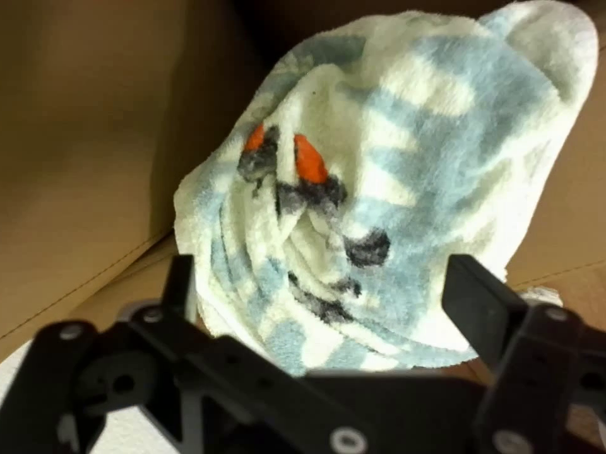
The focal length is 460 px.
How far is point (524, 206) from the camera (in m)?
0.20
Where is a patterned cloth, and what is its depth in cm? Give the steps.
Position in the image: (385, 195)
Edge pixels: (245, 110), (526, 230)
Span in the image = sqrt((526 - 245)^2 + (230 - 110)^2) = 306 px
Real span: about 15.1 cm
Distance from the camera = focal length * real span / span in the image = 460 * 15.1 / 306 = 22.7 cm
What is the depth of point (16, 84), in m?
0.25
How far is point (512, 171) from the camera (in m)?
0.20
